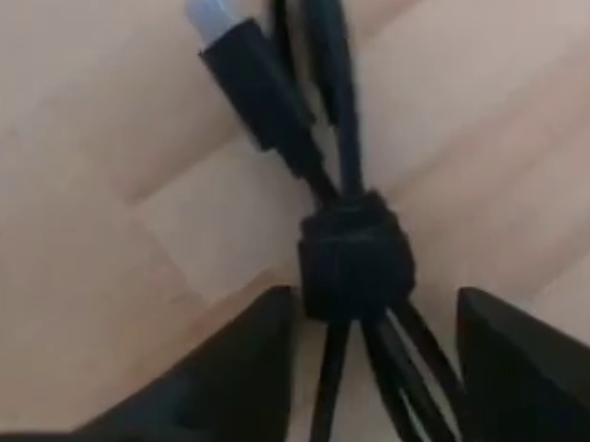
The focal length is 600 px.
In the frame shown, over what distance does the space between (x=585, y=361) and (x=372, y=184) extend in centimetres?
4.3

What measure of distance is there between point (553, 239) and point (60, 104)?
0.086 m

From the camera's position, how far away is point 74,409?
0.330 ft

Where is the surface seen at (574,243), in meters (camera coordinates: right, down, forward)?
(0.050, 0.004, 0.104)

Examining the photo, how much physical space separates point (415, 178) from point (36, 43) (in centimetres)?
6.4

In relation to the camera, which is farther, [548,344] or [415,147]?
[415,147]

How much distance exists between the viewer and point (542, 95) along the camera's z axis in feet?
0.330

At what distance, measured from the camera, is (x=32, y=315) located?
0.098 meters

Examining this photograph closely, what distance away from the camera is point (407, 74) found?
9.8 centimetres

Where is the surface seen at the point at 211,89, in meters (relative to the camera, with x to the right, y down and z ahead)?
(-0.013, -0.021, 0.096)

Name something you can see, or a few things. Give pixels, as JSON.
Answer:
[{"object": "black cable", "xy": [330, 228]}]

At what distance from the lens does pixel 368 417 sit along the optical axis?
103 mm

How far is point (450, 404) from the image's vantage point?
101mm

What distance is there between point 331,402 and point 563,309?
0.148 ft

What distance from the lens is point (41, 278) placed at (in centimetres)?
9.8

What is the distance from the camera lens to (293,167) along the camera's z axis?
0.088m

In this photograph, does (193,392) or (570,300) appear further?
(570,300)
